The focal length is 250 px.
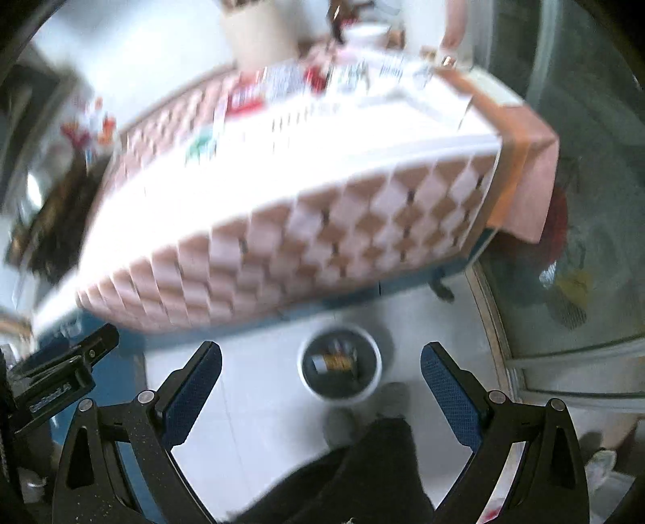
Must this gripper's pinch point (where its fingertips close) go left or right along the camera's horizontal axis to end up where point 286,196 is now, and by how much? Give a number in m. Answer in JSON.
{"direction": "left", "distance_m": 0.043}

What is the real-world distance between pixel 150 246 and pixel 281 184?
0.776 ft

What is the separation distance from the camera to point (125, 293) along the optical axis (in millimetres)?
390

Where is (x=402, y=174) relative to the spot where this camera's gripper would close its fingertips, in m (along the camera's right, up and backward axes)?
(0.105, 0.163, -0.166)

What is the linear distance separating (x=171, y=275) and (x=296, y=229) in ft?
0.76

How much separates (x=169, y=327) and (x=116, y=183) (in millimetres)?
423

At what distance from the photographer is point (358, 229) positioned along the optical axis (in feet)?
1.26

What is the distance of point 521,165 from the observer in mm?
289

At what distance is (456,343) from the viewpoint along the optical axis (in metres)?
0.82

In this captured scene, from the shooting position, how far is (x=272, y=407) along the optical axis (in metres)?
0.87

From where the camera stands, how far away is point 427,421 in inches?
29.25

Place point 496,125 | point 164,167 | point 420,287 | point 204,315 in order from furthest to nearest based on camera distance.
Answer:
1. point 420,287
2. point 204,315
3. point 164,167
4. point 496,125

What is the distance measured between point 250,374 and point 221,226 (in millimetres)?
797

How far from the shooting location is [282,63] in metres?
0.44

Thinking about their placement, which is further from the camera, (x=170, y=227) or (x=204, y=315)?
(x=204, y=315)

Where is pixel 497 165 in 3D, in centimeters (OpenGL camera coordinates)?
(27.7, 16.7, -29.1)

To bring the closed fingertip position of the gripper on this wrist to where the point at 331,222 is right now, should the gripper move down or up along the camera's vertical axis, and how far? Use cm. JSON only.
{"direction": "up", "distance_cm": 10.9}

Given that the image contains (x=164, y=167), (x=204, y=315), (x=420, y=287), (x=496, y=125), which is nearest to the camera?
(x=496, y=125)

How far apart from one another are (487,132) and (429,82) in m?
0.16

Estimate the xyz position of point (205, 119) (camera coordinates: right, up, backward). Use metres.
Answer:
(-0.255, 0.341, -0.440)

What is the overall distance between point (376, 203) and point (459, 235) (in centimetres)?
23.6

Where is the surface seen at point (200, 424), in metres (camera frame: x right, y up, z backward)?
(-0.545, -0.694, -0.901)

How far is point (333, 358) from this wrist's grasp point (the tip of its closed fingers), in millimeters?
702

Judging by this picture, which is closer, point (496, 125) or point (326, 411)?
point (496, 125)

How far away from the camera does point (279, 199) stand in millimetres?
303

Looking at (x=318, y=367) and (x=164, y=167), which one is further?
(x=318, y=367)

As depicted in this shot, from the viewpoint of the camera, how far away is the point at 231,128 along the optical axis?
15.30 inches
